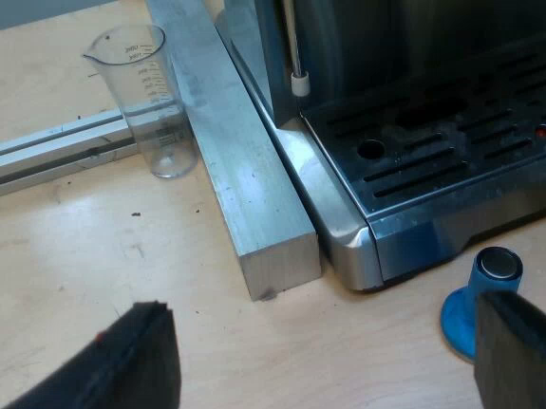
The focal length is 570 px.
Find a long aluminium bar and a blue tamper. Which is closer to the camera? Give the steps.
Long aluminium bar: pixel (237, 159), depth ≈ 40.5 cm
Blue tamper: pixel (461, 320), depth ≈ 34.7 cm
Comparison: 34.7 < 40.5
Closer to the camera: blue tamper
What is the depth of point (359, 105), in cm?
42.3
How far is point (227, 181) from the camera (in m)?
0.392
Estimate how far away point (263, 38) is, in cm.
37.8
